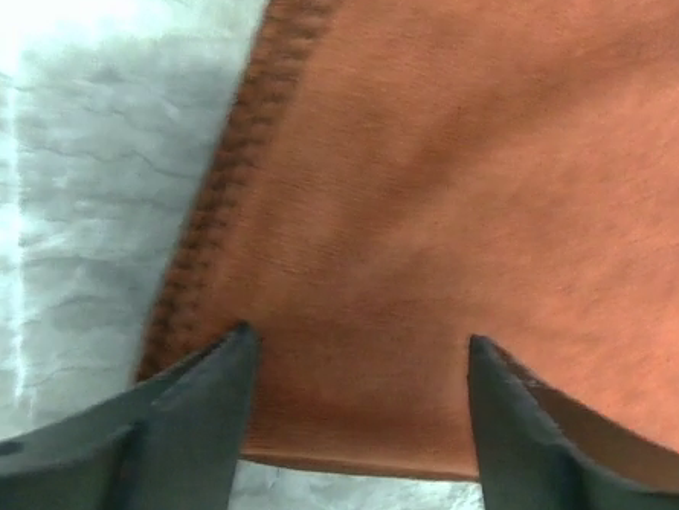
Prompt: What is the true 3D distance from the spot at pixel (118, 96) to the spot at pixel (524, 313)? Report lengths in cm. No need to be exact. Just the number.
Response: 13

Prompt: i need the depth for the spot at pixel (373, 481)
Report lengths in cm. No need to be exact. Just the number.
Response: 19

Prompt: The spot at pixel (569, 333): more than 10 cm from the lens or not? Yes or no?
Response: yes

